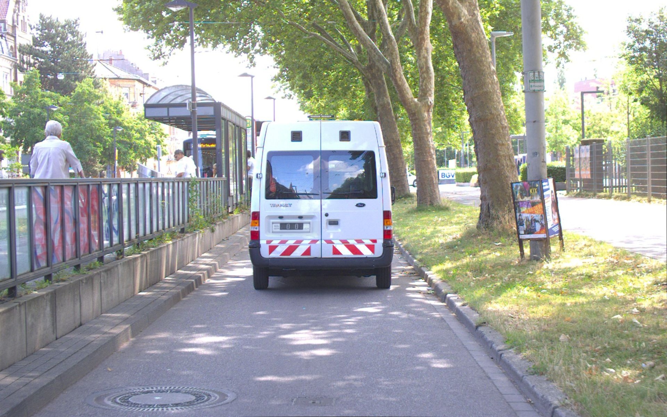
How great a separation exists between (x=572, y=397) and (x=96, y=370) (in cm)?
376

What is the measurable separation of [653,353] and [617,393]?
5.43 feet

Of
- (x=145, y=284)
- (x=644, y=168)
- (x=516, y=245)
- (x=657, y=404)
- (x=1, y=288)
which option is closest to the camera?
(x=657, y=404)

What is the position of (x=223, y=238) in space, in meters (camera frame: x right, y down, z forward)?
(-2.15, 0.68, 23.69)

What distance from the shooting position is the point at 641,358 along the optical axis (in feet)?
30.1

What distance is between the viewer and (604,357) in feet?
30.8

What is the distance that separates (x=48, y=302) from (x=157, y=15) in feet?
106

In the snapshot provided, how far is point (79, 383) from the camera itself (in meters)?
8.64

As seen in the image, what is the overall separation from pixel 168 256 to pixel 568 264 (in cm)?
566

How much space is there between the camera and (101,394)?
850 cm

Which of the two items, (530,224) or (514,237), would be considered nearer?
(530,224)

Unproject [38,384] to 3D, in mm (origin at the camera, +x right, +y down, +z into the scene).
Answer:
(-2004, 1224, 8144)

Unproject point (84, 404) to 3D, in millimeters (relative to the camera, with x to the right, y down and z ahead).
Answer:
(-1677, 1348, 8076)

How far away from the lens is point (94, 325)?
11.3 m

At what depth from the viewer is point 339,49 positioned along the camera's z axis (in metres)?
55.2

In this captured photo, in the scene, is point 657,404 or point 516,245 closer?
point 657,404

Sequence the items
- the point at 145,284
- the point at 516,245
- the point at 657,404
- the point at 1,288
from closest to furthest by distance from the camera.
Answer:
1. the point at 657,404
2. the point at 1,288
3. the point at 145,284
4. the point at 516,245

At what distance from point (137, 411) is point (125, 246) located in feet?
20.3

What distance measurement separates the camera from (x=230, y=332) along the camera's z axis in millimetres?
11788

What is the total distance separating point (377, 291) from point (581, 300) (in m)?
3.65

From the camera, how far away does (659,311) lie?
1174 centimetres

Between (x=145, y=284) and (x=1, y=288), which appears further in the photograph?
(x=145, y=284)

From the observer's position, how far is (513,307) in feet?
41.9
